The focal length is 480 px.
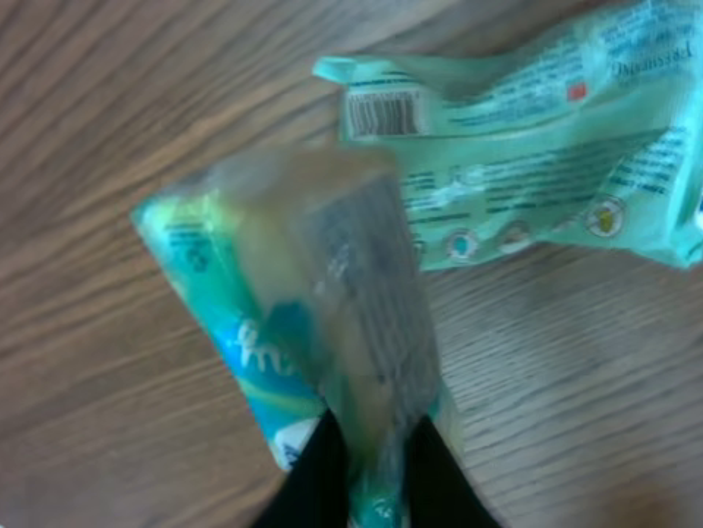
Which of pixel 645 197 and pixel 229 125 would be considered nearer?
pixel 645 197

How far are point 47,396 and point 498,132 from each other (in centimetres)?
26.3

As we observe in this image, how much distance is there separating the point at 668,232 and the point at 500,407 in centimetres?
12.0

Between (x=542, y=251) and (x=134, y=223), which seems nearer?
(x=542, y=251)

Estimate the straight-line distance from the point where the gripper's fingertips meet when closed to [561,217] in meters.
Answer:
0.085

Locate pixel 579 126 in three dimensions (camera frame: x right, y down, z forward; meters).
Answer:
(0.065, -0.039, 0.130)

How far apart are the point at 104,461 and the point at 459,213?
0.248 m

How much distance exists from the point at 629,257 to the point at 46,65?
0.235 m

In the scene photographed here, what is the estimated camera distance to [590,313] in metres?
0.186

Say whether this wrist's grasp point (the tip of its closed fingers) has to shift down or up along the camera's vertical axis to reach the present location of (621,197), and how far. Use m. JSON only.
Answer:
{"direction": "up", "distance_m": 0.053}

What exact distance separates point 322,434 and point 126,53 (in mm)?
166

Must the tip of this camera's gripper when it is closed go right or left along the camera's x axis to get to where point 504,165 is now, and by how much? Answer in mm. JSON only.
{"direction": "right", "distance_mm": 39}

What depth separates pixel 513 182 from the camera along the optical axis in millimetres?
143

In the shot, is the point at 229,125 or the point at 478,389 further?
the point at 478,389

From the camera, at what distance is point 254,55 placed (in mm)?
173

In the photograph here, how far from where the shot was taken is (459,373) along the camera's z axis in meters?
0.209

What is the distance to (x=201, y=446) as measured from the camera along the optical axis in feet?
0.848

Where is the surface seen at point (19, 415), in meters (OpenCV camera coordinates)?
(-0.180, 0.083, 0.274)

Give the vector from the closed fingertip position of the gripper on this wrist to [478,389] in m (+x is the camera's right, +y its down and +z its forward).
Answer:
(0.050, 0.022, 0.116)

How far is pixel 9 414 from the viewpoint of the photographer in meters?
0.275

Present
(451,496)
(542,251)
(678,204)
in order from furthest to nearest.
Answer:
(542,251) → (678,204) → (451,496)

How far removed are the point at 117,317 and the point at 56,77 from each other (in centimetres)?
10.6

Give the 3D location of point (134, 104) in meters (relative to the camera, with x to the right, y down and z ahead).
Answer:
(-0.083, -0.061, 0.189)

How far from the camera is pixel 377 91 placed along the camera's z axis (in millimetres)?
148

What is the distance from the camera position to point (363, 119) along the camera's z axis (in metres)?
0.153

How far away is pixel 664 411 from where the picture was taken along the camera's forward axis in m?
0.196

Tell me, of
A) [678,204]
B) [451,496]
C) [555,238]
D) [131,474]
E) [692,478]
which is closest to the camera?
[451,496]
